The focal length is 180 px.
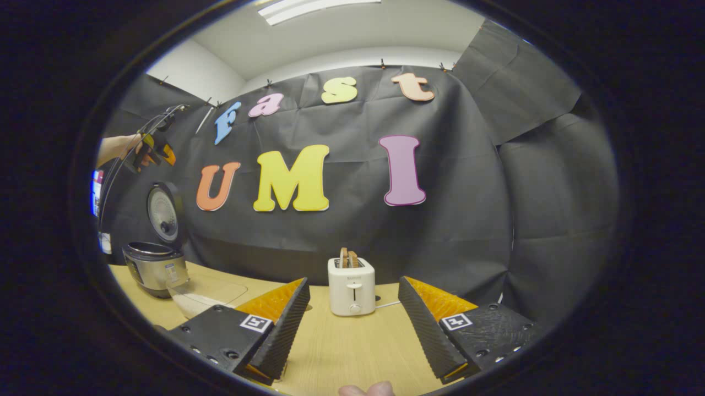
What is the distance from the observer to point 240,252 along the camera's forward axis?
0.672 metres

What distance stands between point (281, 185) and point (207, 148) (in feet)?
2.198

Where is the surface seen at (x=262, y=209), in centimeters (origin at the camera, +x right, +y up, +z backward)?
(-35.5, 2.4, -67.7)

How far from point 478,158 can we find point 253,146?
966 millimetres

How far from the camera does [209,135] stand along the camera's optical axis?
76.9 cm

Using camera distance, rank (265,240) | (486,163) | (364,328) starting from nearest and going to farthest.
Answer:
(364,328) < (486,163) < (265,240)

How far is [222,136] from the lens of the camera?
75.3 cm

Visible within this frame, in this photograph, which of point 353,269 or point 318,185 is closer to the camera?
point 353,269

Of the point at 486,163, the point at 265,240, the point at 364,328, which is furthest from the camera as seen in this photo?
the point at 265,240

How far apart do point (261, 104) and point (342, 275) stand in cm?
103.5

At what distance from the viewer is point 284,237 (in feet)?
2.141

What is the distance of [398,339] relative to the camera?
27.6cm

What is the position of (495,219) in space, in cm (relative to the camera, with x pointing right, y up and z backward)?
(52.6, -1.9, -50.3)

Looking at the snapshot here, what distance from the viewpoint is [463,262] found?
53.4 cm

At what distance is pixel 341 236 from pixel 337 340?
1.305ft

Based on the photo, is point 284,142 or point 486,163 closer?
point 486,163

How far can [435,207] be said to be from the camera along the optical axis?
56.9 centimetres

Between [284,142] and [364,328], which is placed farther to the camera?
[284,142]

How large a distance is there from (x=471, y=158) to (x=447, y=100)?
1.028 ft

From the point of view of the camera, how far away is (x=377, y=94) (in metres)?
0.627

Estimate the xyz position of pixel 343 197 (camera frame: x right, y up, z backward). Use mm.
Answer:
(-22, 69, -628)

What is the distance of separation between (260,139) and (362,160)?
50.9 centimetres

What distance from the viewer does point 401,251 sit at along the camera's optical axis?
597 mm
